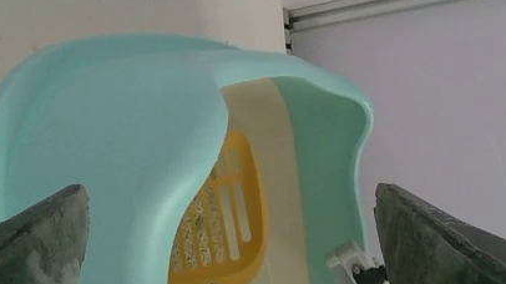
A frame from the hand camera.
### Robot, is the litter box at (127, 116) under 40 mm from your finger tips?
no

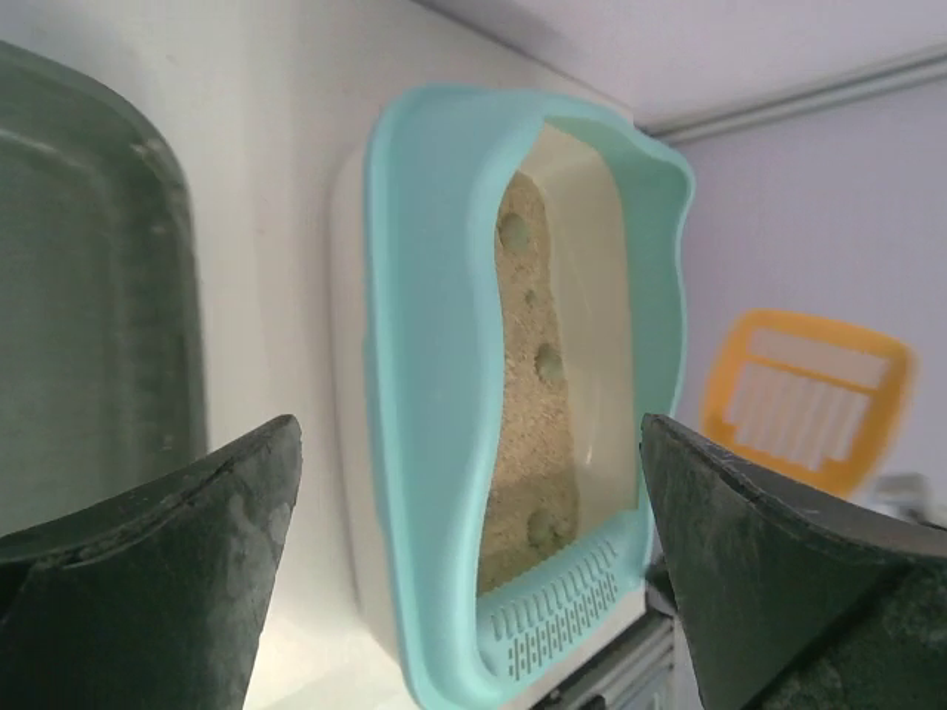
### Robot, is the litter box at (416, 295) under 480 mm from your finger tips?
yes

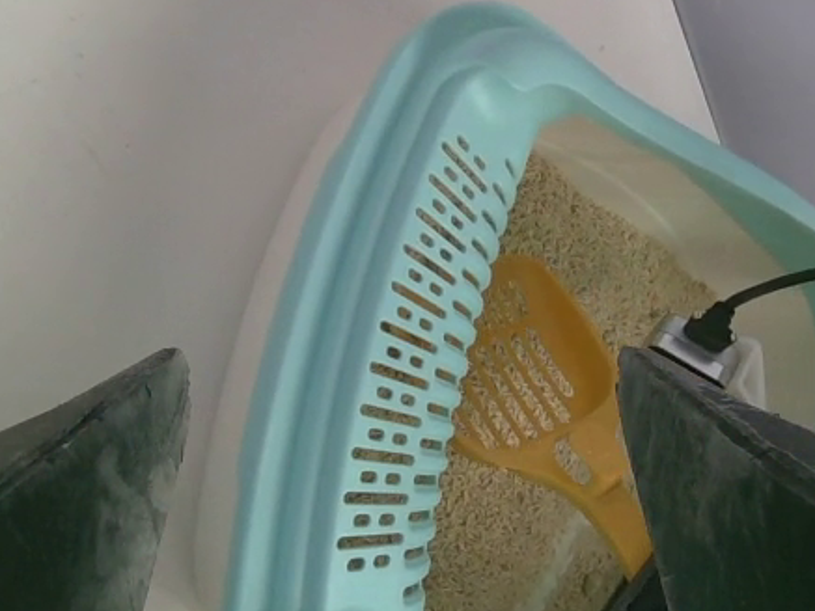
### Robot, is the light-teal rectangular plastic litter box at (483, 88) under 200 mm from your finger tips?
yes

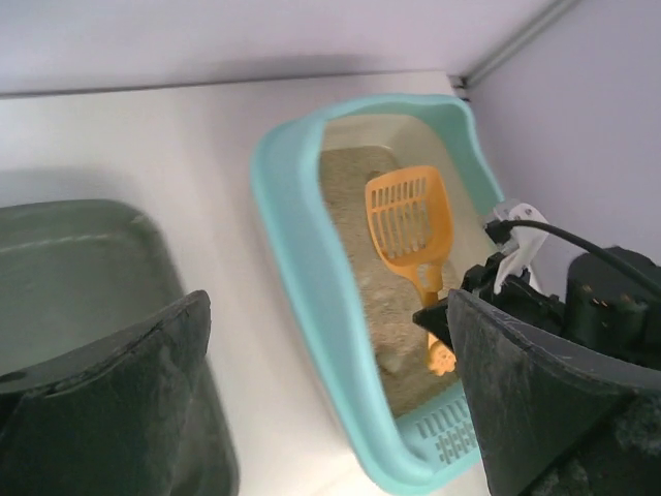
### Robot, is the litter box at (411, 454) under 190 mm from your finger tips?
no

